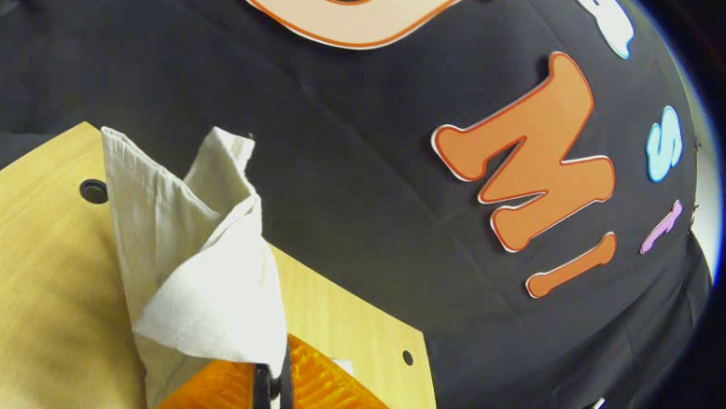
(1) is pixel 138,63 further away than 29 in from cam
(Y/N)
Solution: N
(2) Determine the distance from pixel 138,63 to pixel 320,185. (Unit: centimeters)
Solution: 44.1
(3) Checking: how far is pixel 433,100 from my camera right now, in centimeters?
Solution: 46.3
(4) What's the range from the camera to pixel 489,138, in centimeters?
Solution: 49.7
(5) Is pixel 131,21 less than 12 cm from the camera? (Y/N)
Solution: N
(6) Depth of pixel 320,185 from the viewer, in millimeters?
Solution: 576
